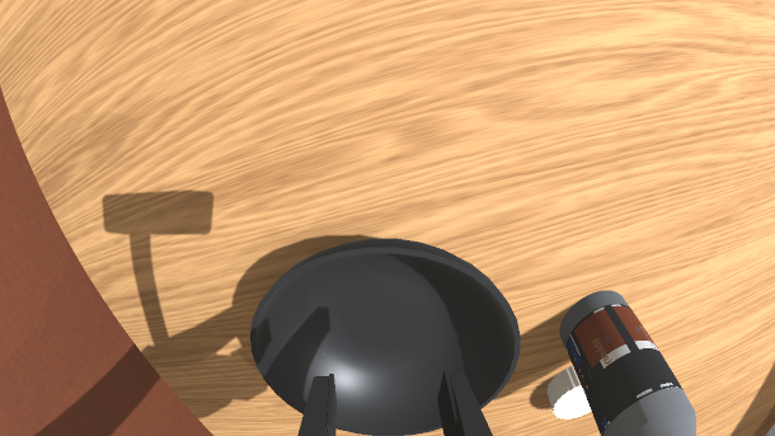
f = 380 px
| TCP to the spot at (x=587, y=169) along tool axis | 8.5 centimetres. |
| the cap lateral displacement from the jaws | 14.4 centimetres to the right. |
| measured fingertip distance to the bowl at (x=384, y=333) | 10.8 centimetres. |
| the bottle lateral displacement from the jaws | 12.6 centimetres to the right. |
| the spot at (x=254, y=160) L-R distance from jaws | 6.4 centimetres to the left. |
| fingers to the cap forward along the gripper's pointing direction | 5.8 centimetres. |
